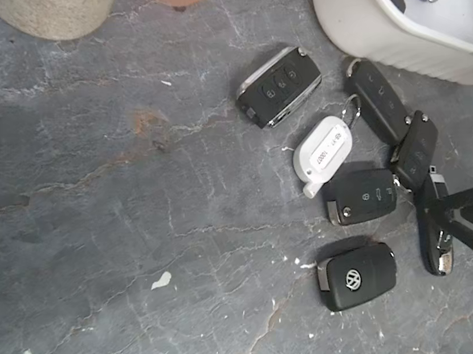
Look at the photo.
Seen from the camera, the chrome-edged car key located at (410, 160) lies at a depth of 304 mm.
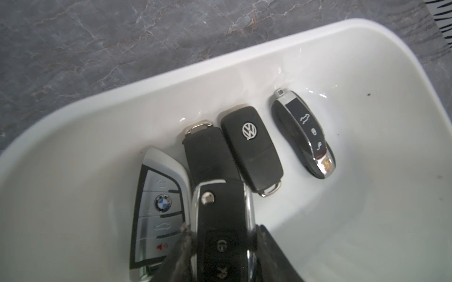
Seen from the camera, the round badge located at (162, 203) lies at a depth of 106 mm.
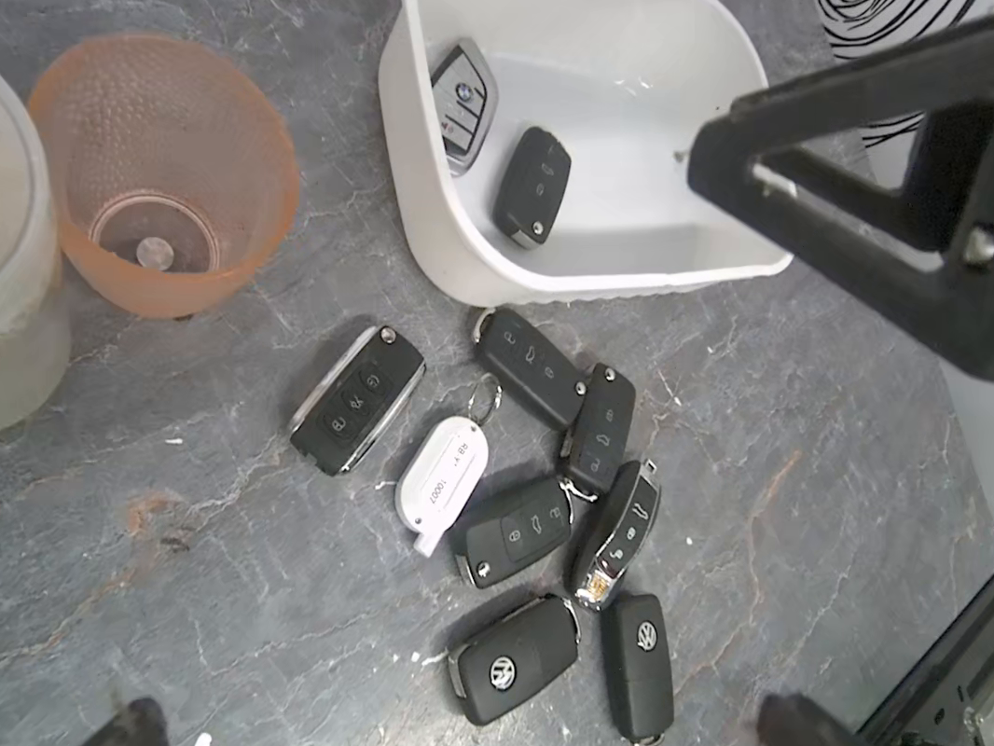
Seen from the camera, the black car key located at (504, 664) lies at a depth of 274 mm.
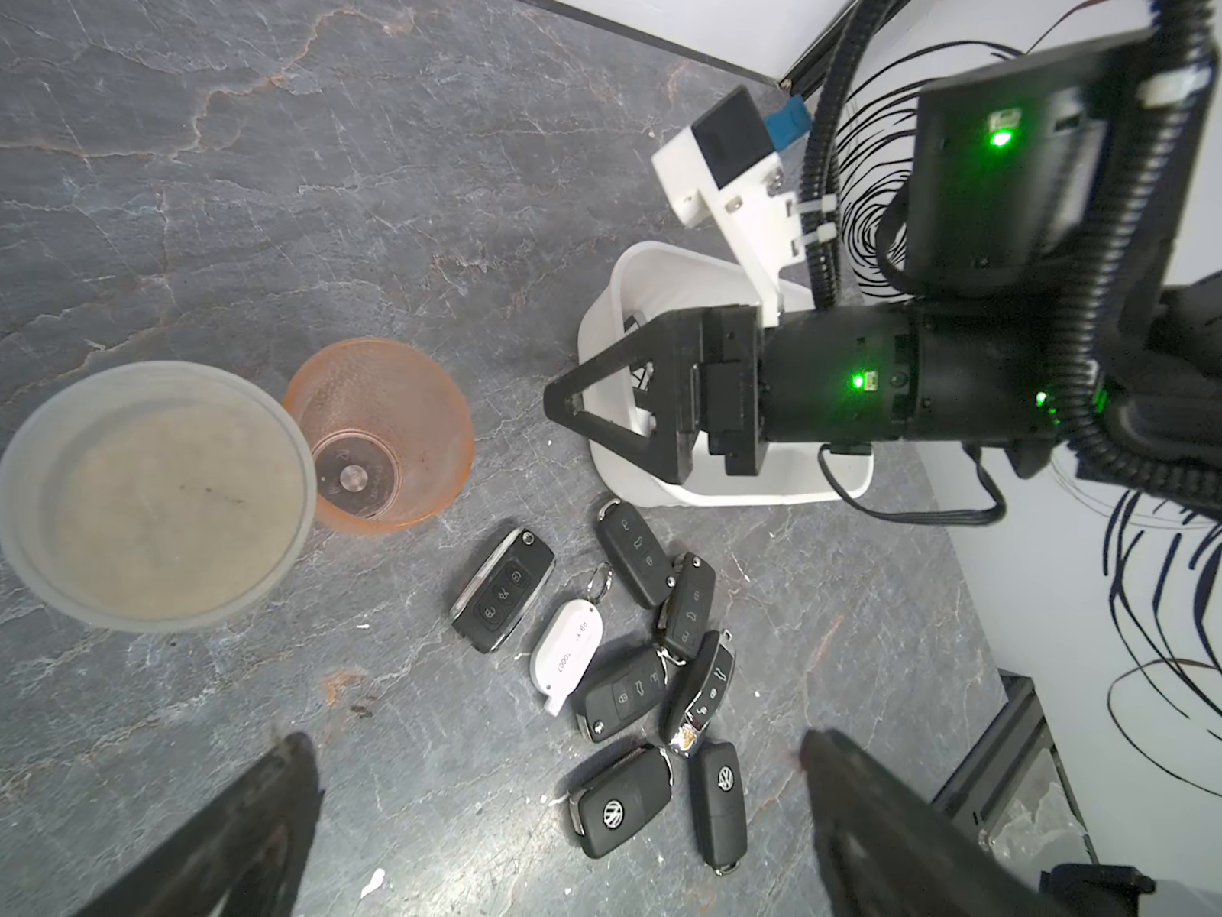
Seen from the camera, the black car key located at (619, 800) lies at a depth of 282 mm.
